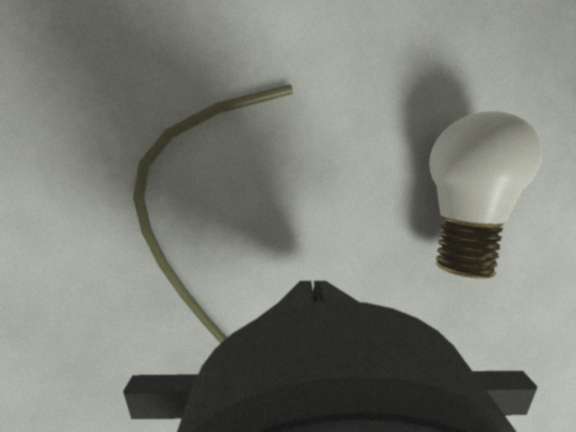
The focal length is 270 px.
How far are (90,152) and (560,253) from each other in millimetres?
264

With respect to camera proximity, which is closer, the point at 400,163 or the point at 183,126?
the point at 183,126

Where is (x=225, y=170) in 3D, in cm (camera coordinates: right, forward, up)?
(-2.9, 12.7, 2.1)

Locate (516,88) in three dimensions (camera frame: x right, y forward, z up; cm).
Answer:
(12.1, 14.5, 6.7)

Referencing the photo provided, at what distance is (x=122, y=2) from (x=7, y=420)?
7.70 inches

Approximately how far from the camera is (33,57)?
10.7cm

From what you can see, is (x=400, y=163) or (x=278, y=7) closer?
(x=278, y=7)

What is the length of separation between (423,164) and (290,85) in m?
0.08

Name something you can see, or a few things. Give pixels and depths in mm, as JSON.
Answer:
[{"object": "bulb", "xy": [481, 186], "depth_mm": 113}]

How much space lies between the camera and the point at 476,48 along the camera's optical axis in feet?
0.45

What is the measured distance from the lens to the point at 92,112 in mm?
113

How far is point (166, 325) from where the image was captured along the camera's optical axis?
13.6 centimetres

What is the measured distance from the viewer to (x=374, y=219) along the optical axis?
14.5 cm

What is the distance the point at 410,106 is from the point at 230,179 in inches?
3.78

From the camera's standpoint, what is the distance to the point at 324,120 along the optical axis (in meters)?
0.13

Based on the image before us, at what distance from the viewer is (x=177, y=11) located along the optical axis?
11.2 cm

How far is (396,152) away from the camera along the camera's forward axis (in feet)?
0.46
